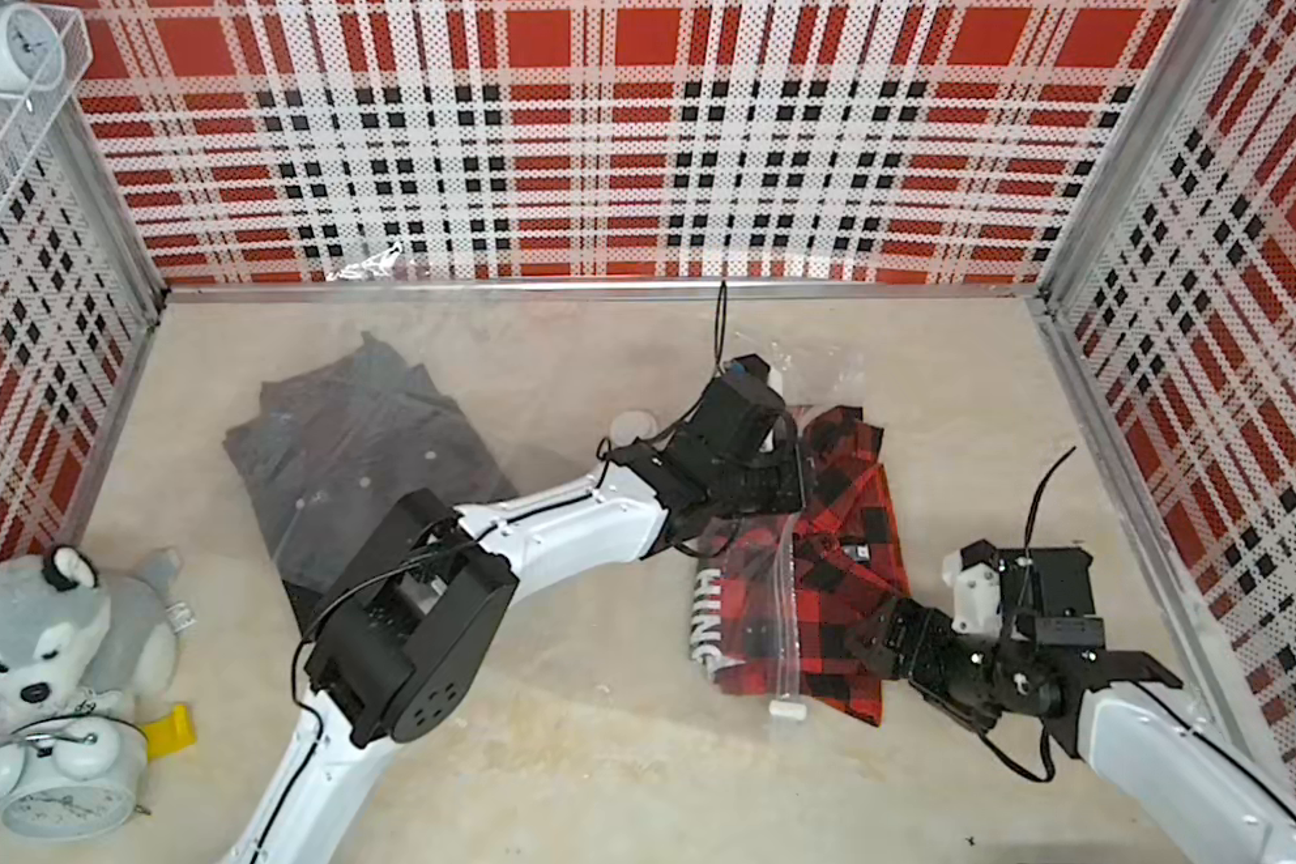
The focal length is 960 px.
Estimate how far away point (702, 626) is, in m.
0.914
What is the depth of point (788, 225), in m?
1.246
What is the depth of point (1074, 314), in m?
1.263
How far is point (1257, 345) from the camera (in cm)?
92.8
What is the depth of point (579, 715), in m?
0.891
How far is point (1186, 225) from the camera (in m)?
1.034
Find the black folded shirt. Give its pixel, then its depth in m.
(331, 435), 1.021 m
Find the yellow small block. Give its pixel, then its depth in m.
(177, 732), 0.859 m
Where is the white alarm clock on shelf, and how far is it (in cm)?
(0, 41), 81.0 cm
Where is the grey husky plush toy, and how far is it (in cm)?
(48, 633), 73.9 cm
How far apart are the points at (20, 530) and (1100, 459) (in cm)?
118.1
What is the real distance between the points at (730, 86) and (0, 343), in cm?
81.5
